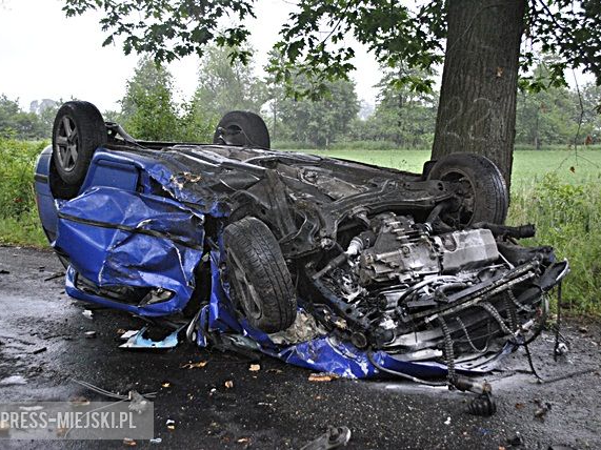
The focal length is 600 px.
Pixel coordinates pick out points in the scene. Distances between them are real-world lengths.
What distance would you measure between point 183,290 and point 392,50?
477 cm

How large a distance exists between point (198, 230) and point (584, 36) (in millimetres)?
4990

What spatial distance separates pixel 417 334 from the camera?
3.58m

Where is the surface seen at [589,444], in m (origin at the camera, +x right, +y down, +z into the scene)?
(1.44, 1.09, 3.01)

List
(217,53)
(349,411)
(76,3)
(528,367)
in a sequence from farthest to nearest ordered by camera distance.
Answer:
(217,53), (76,3), (528,367), (349,411)

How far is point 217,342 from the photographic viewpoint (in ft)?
13.9

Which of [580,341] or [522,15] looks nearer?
[580,341]

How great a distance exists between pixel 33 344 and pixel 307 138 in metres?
26.6

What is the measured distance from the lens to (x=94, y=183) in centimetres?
495

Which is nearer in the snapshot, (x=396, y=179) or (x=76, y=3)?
(x=396, y=179)

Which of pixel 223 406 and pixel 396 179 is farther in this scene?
pixel 396 179

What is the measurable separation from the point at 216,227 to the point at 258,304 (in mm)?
772

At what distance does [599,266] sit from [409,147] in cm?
2369

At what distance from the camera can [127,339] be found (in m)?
4.58

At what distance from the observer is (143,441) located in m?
3.07

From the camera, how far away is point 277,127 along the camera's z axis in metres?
31.5

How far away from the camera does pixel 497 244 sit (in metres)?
4.29

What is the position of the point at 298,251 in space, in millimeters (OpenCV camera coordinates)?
(-13, 170, 3840)

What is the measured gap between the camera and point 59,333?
477cm

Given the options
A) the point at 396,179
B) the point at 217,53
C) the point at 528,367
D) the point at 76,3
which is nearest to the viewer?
the point at 528,367

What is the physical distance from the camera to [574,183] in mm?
9652

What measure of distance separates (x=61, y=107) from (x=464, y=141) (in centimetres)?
375

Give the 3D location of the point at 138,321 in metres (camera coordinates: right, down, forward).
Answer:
(-1.36, 0.81, 5.05)
